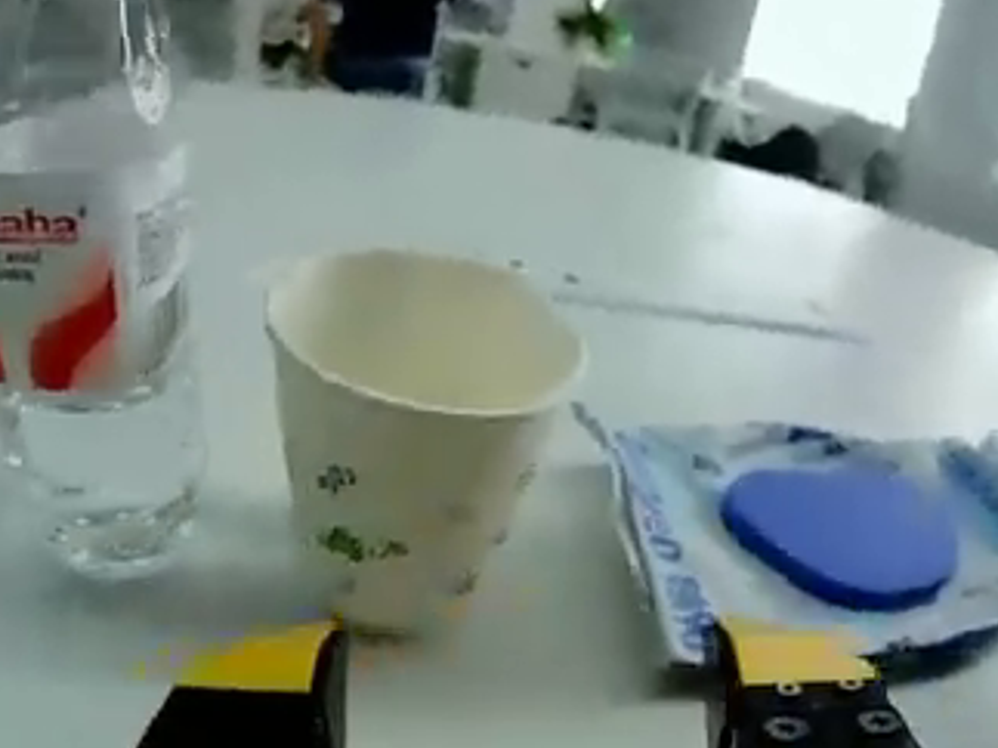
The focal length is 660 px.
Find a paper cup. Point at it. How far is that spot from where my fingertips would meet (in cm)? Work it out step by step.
Where the fingertips would meet: pixel (495, 604), depth ~ 12.4 cm
Paper cup: pixel (424, 366), depth ~ 16.7 cm
Forward = object depth - fingertip depth = 16.7 - 12.4 = 4.3 cm
Right of the fingertips ~ -1.9 cm
Down from the fingertips ~ -4.7 cm
Straight-line distance = sqrt(forward**2 + right**2 + down**2) = sqrt(4.3**2 + (-1.9)**2 + (-4.7)**2) = 6.6 cm
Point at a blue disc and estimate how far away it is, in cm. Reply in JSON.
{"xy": [857, 536], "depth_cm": 20.6}
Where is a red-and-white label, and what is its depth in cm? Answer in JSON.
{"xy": [66, 258], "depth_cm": 10.1}
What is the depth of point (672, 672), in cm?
16.2
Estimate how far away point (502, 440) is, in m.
0.121
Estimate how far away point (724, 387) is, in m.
0.314
